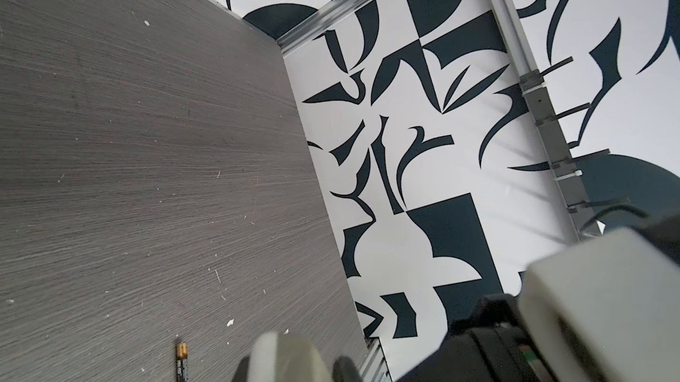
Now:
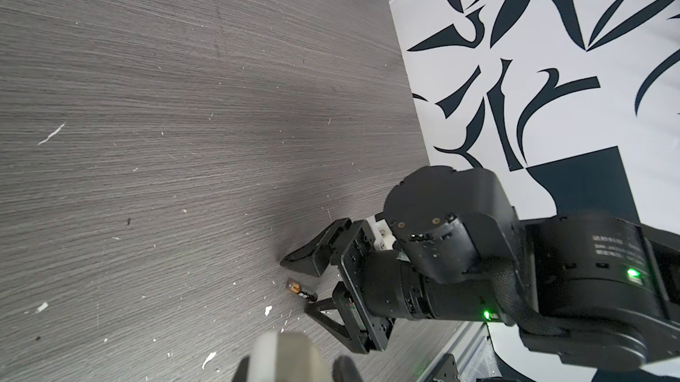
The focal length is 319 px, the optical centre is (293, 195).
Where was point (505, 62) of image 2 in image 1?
[383, 118]
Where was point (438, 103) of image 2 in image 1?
[331, 151]
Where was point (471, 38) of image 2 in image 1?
[355, 95]
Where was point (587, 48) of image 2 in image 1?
[442, 111]
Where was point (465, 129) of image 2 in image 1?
[355, 176]
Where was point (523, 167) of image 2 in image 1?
[404, 211]
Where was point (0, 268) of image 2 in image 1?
out of view
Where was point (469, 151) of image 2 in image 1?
[360, 196]
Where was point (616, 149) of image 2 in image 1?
[469, 195]
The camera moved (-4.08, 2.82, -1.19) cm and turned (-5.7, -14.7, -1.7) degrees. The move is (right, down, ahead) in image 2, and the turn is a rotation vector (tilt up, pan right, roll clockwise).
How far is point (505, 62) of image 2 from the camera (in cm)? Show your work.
Same point in image 1: (383, 118)
Lens distortion: small, but non-square pixels can throw off triangulation
Depth ≈ 64.6 cm
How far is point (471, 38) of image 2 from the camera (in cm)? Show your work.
Same point in image 1: (355, 95)
Lens distortion: small, but non-square pixels can throw off triangulation
Depth ≈ 68.2 cm
